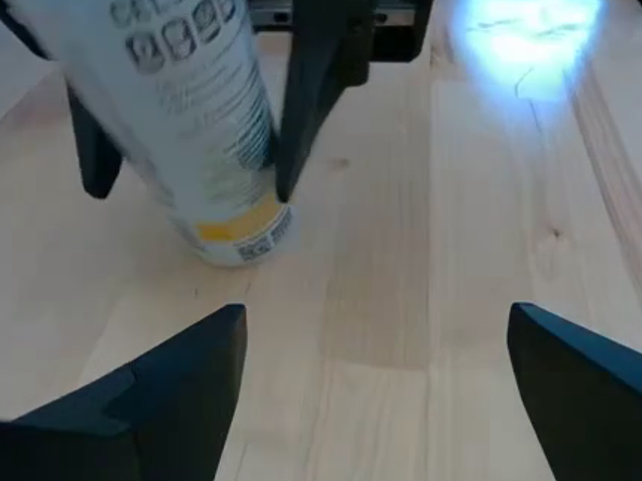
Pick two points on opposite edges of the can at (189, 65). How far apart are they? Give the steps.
Actual span ≈ 5.7 cm
Edges: (105, 129), (250, 21)
Apparent span = sqrt((250 - 105)^2 + (129 - 21)^2) = 181 px
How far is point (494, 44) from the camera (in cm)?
38.4
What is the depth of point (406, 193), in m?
0.269
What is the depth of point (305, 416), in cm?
18.7
